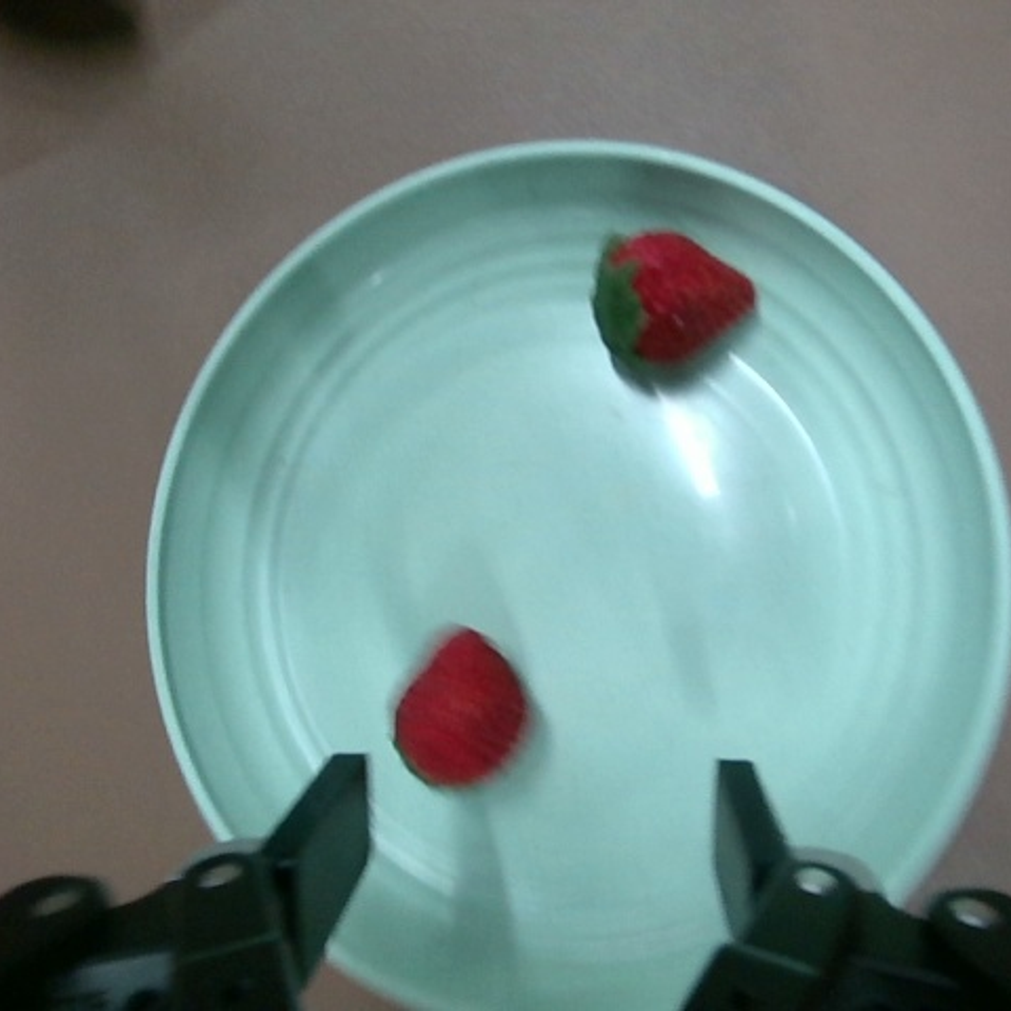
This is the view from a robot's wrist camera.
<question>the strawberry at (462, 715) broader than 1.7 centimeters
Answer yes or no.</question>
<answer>yes</answer>
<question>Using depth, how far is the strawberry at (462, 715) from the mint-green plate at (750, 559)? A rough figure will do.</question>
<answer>8 centimeters</answer>
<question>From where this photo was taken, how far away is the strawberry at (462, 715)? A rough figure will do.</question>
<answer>19 centimeters</answer>
